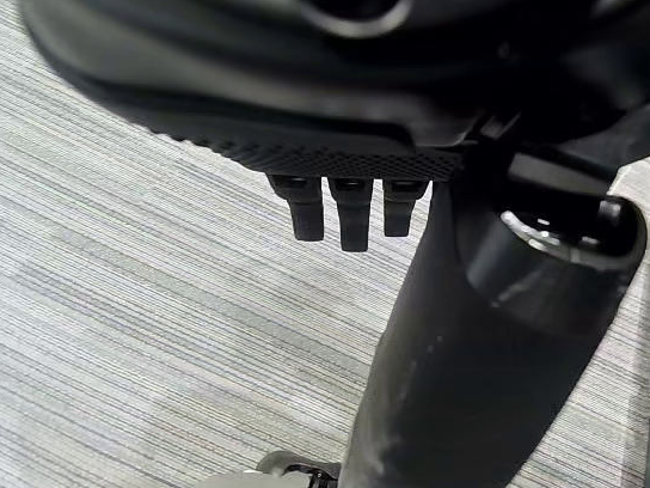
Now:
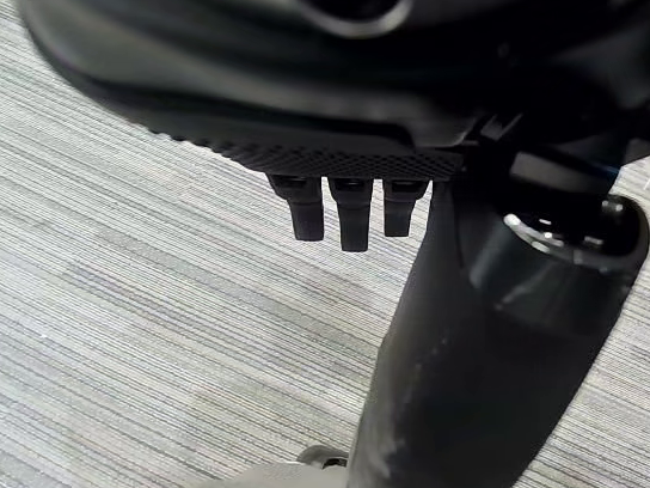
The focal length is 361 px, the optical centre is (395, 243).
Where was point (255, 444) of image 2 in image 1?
[215, 451]
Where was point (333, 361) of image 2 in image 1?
[299, 368]
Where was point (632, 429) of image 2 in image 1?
[584, 432]
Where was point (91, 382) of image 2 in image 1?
[44, 388]
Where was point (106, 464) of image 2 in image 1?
[59, 472]
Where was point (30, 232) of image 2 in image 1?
out of view
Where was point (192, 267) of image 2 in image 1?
[154, 270]
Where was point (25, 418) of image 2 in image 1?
out of view
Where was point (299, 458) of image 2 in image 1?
[259, 465]
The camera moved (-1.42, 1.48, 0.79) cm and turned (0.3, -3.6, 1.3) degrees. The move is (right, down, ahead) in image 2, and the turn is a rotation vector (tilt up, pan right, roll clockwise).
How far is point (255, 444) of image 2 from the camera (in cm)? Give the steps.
Match in image 1: (215, 451)
Lens distortion: small
With the camera's turn undone = (215, 451) rotated by (-0.3, 3.6, -1.3) degrees = (247, 451)
Parallax in x = 247 − 255 = -8 px, too small to triangulate
Depth ≈ 48.8 cm
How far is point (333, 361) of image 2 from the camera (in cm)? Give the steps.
Match in image 1: (299, 368)
Lens distortion: small
With the camera's turn undone = (299, 368) rotated by (-0.3, 3.6, -1.3) degrees = (326, 370)
Parallax in y = 370 − 361 = 9 px, too small to triangulate
Depth ≈ 54.1 cm
